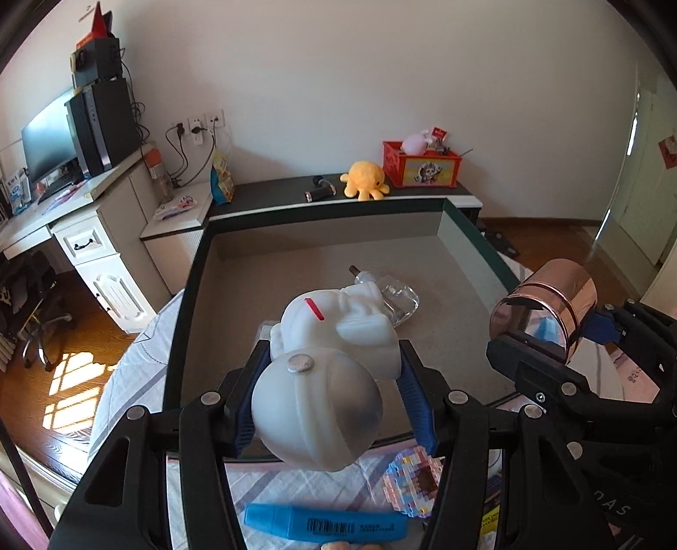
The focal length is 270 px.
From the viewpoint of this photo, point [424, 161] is 106.8 centimeters away.
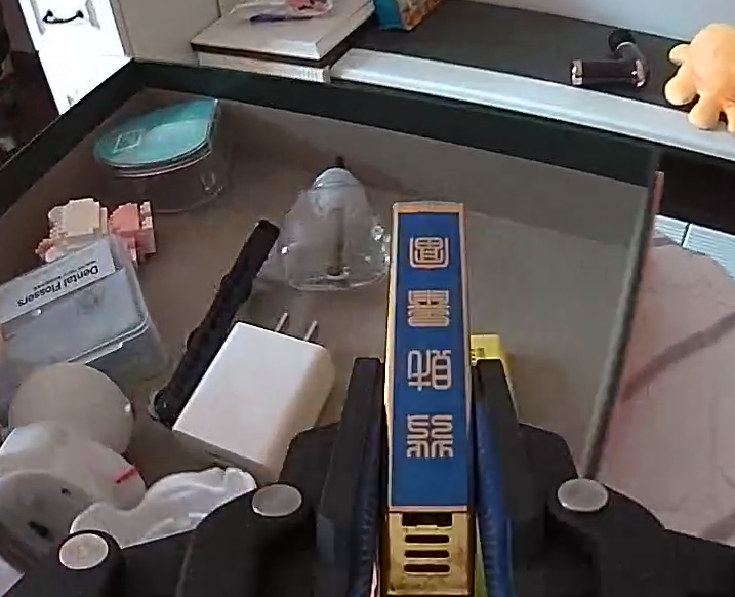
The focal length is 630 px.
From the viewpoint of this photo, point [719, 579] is 6.5 centimeters away.
